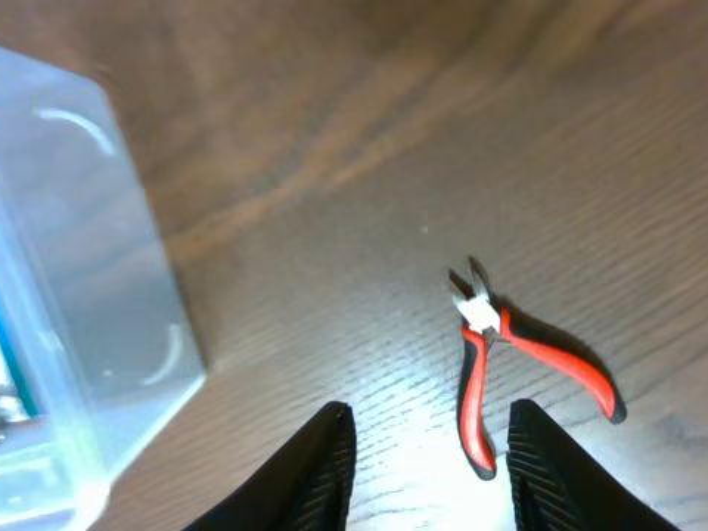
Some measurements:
Query: If the hand keeps moving straight where it points, how far until the fingertips are level with the container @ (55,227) in m? Return JSON.
Result: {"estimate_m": 0.156}
Query: how far left-right is the container relative to the hand
I need it in m. Return JSON. Count left as positive.
Result: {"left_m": 0.190}
